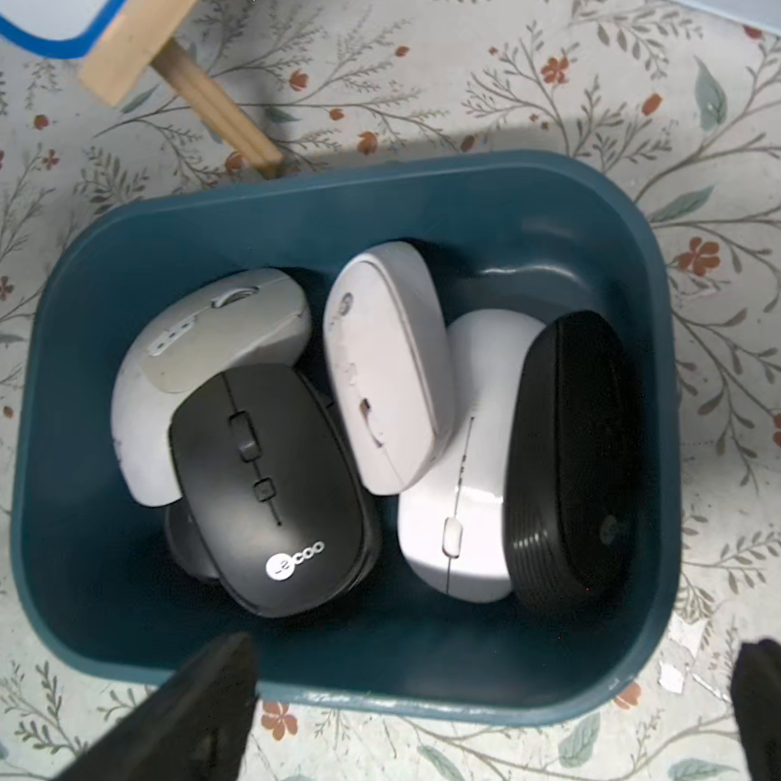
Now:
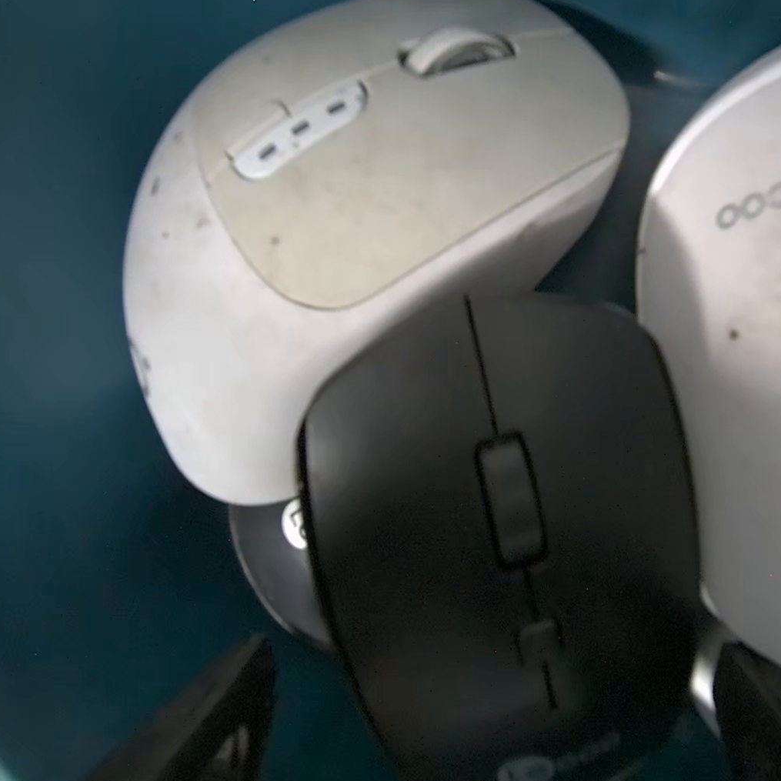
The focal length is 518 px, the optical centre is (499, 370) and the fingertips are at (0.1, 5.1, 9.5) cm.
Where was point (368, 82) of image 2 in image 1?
[198, 314]
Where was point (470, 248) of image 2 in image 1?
[232, 359]
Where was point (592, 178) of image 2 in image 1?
[284, 325]
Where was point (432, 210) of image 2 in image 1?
[219, 349]
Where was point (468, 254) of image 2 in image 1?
[231, 361]
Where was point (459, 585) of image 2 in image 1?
[229, 473]
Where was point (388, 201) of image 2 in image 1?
[203, 350]
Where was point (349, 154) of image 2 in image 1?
[189, 338]
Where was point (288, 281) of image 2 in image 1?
[167, 386]
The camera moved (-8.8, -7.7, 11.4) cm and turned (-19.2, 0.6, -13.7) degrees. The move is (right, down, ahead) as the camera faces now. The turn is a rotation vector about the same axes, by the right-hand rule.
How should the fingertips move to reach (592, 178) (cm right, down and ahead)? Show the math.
In image 1: (284, 325)
Lens distortion: small
Corrected for the turn = (284, 325) rotated by (19.2, -0.6, 13.7) degrees = (294, 80)
Disparity in x = 294 - 592 = -298 px
Pixels from centre = 294 - 499 = -205 px
Depth = (focal length * move right - pixels from centre * move ahead) / disparity = (518 * (-8.8) - (-205) * 11.4) / (-298) = (-4558.4 - (-2337)) / (-298) = -2221.4 / (-298) = 7.5 cm
Right of the camera ≈ 1.4 cm
Down from the camera ≈ -2.6 cm
From the fingertips = (right, down, depth) - fingertips = (1.4, -2.6, 7.5) - (0.1, 5.1, 9.5) = (1.3, -7.7, -2.0) cm
Between the fingers? no
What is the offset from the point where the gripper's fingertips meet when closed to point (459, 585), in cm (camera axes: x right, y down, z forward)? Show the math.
In image 1: (229, 473)
Lens distortion: small
Corrected for the turn = (229, 473) rotated by (19.2, -0.6, 13.7) degrees = (223, 230)
Disparity in y = 230 - 585 = -355 px
Pixels from centre = 230 - 370 = -140 px
Depth = (focal length * move down - pixels from centre * move ahead) / disparity = (518 * (-7.7) - (-140) * 11.4) / (-355) = (-3988.6 - (-1596)) / (-355) = -2392.6 / (-355) = 6.7 cm
Right of the camera ≈ -0.5 cm
Down from the camera ≈ 2.6 cm
From the fingertips = (right, down, depth) - fingertips = (-0.5, 2.6, 6.7) - (0.1, 5.1, 9.5) = (-0.6, -2.5, -2.8) cm
Between the fingers? no
